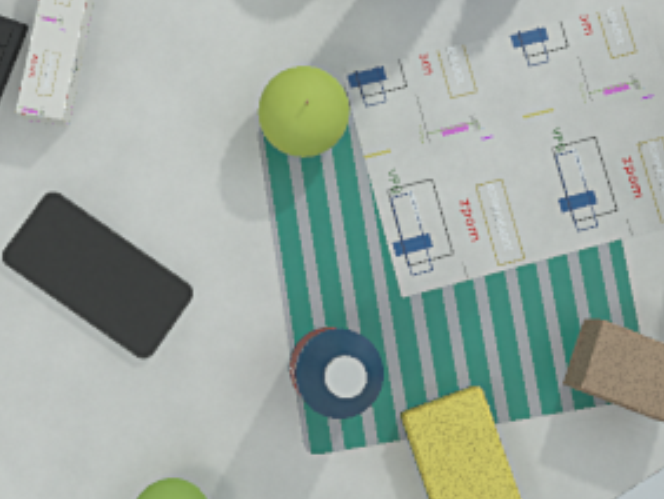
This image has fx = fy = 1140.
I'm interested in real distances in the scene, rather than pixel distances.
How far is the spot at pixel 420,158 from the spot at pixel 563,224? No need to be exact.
They're about 14 centimetres apart.
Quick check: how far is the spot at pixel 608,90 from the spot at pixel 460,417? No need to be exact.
Approximately 33 centimetres.
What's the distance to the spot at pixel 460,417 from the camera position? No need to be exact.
It's about 99 centimetres away.
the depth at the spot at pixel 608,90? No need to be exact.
105 centimetres.
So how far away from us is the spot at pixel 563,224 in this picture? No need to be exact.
Around 104 centimetres.
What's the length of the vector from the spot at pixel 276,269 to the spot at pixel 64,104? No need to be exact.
Best guess: 23 centimetres.
